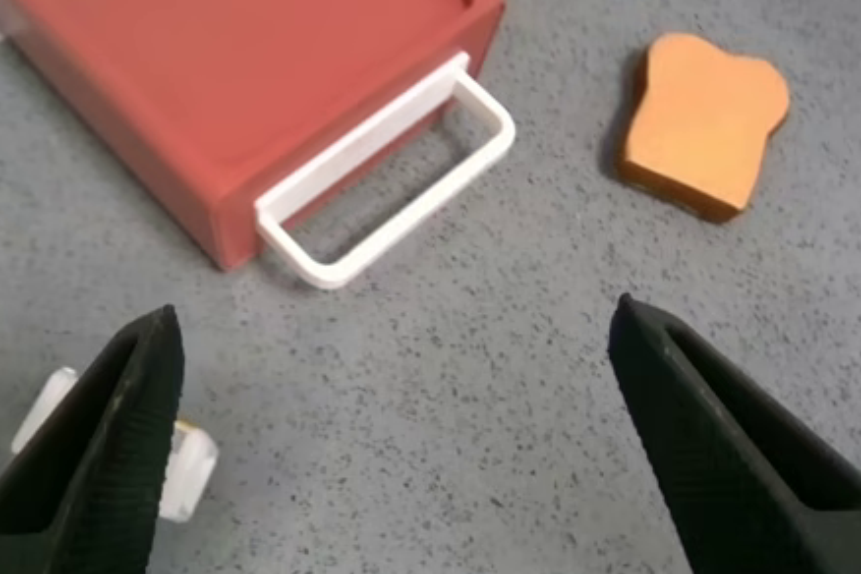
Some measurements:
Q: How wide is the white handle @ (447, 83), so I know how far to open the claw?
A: 2.3 inches
